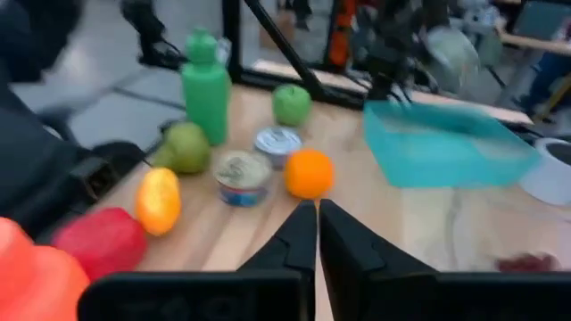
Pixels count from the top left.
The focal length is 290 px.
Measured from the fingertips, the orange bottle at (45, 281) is 18.2 centimeters away.
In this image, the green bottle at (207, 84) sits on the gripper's left.
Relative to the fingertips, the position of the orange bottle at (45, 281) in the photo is lower.
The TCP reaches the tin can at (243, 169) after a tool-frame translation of 7.5 centimeters left, 10.4 centimeters down and 29.4 centimeters forward.
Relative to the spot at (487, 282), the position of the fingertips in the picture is higher.
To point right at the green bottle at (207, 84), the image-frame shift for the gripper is up.
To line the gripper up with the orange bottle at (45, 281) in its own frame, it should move 16.0 centimeters left and 7.6 centimeters down.
